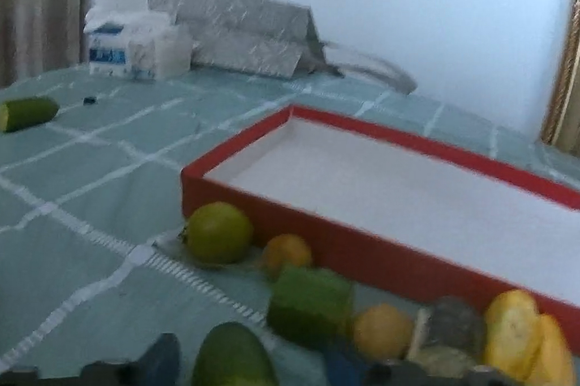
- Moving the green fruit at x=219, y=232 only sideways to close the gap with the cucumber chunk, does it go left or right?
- right
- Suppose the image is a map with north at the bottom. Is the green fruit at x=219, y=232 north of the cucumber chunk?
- no
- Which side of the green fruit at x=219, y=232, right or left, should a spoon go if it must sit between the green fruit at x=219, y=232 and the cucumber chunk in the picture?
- right
